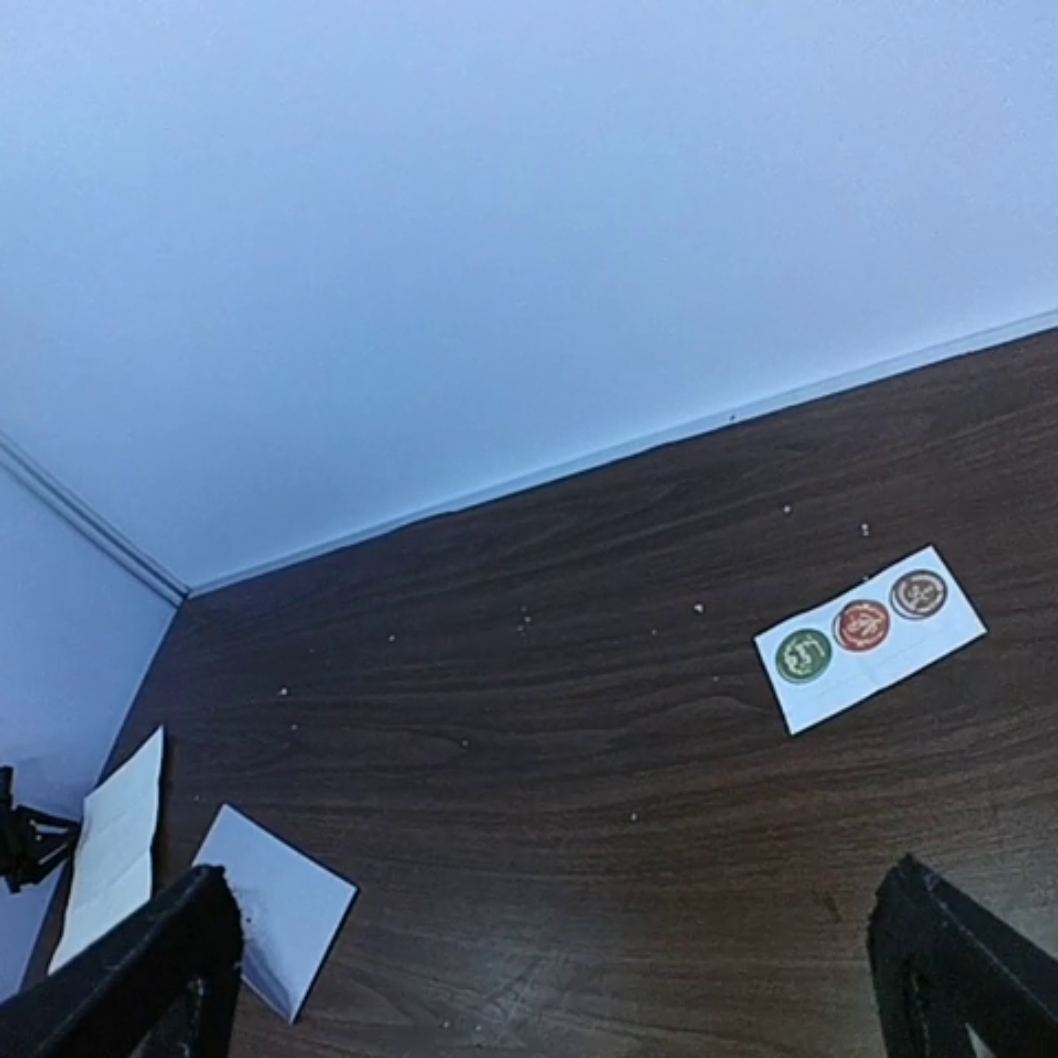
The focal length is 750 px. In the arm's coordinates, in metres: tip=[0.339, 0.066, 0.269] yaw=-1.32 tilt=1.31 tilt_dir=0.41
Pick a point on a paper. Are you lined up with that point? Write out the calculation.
Paper: pixel (904, 618)
Spot straight below the gripper: (888, 1049)
Gap right in the image: about 0.065 m
Gap up in the image: about 0.209 m
Image right, in the arm's axes = (cos(yaw), sin(yaw)) = (cos(-1.32), sin(-1.32)) = (0.248, -0.969)
Image up, in the arm's axes = (-sin(yaw), cos(yaw)) = (0.969, 0.248)
Move = gap right * image right + gap up * image up = 0.065 * (0.248, -0.969) + 0.209 * (0.969, 0.248) = (0.219, -0.011) m
Goal = tip + move = (0.339, 0.066) + (0.219, -0.011) = (0.558, 0.055) m
Distance to move = sqrt(0.219^2 + (-0.011)^2) = 0.219 m
Lined up (within 0.02 m)? 0.219 >= 0.02, so no
